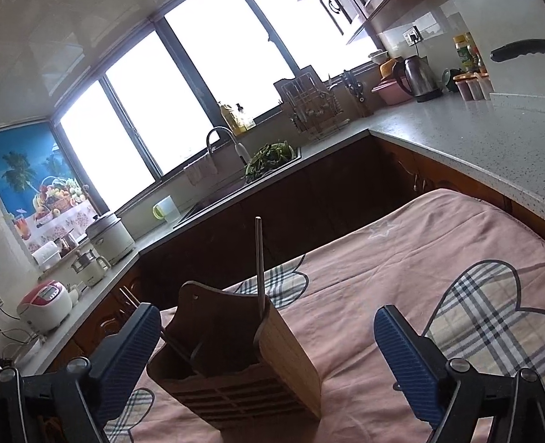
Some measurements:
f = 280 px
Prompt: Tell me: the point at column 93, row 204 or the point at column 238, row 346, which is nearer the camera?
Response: the point at column 238, row 346

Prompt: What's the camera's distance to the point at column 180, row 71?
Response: 1.84 meters

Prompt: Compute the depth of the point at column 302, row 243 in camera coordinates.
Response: 1.45 meters

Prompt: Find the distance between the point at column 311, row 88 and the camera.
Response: 1.51 meters

